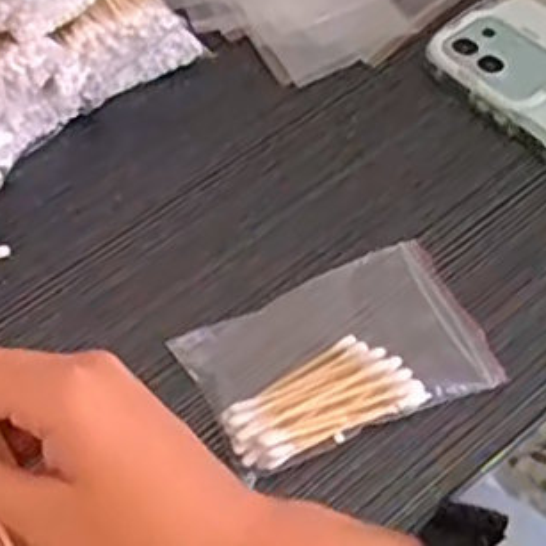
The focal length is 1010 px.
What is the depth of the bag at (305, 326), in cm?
42.5
